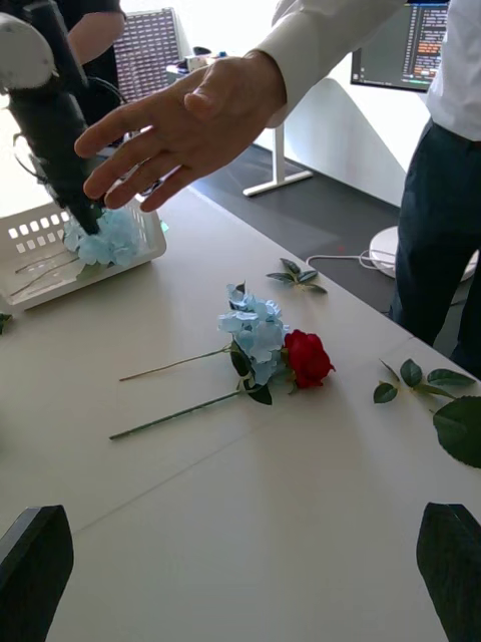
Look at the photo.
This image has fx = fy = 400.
1. How far from the camera would you say point (178,418) is (metres)? No need to be exact. Number only.
0.6
2. Please identify which of point (326,103) and point (133,78) is nearest the camera.
point (326,103)
3. Okay, how far behind point (157,489) does point (411,113) sit (metres)? No need to be exact. Number only.
1.7
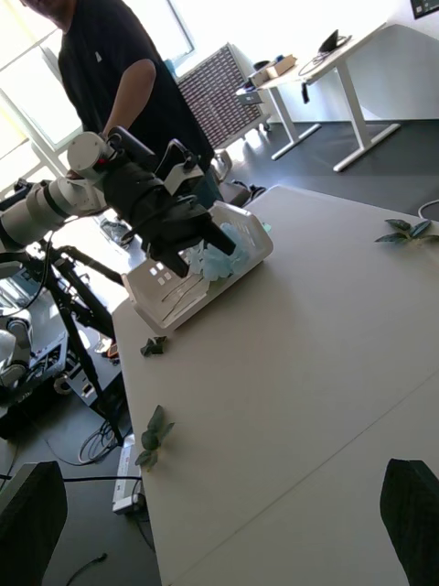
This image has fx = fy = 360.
4. How far from the camera would you say point (200,100) is (metres)? No need to be exact. Number only.
4.3
5. Please identify which of point (344,244) and point (325,395) is nearest the camera.
point (325,395)
